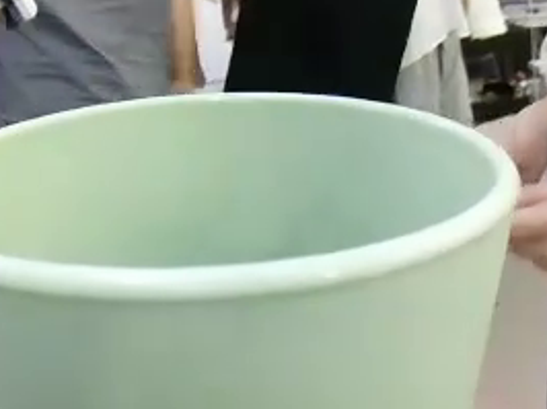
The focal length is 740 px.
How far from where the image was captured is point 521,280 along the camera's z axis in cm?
241.5

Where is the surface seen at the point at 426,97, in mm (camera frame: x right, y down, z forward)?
(394, -280, 1889)

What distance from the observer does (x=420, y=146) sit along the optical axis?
112 millimetres

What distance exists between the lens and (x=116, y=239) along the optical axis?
0.13 metres

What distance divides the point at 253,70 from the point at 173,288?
5.805ft

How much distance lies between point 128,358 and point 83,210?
0.07m

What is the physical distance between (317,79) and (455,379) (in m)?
1.73

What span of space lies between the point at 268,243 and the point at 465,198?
43 mm

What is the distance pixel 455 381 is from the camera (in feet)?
0.26

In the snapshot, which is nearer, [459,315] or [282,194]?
[459,315]

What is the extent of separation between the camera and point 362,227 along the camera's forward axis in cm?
12.3

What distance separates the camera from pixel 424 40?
1.85m

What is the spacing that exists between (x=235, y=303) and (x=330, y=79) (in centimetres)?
174.5

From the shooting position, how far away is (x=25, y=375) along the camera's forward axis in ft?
0.22

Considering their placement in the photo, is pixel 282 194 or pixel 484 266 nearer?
pixel 484 266

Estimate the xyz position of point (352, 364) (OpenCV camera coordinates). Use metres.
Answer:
(0.007, 0.015, 0.068)

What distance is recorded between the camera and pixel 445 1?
1891mm

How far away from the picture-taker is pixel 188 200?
0.13m

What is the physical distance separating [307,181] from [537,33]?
10.574ft

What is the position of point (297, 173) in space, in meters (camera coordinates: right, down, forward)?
(0.004, -0.005, 0.128)
